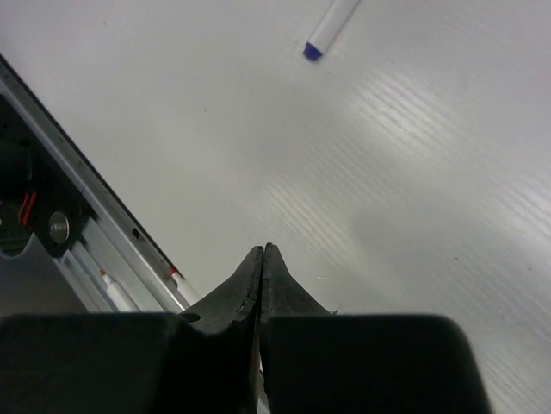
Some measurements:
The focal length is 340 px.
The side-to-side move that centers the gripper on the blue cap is 1.1 in to the right.
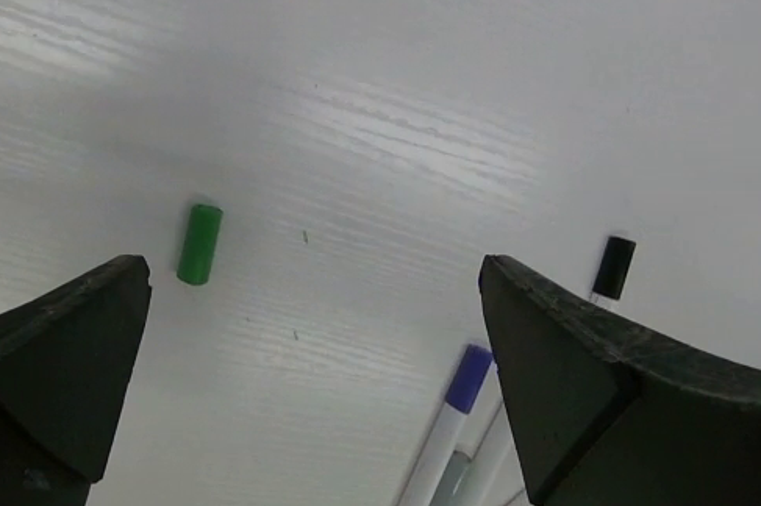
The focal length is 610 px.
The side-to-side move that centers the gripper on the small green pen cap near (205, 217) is 1.8 in to the left.
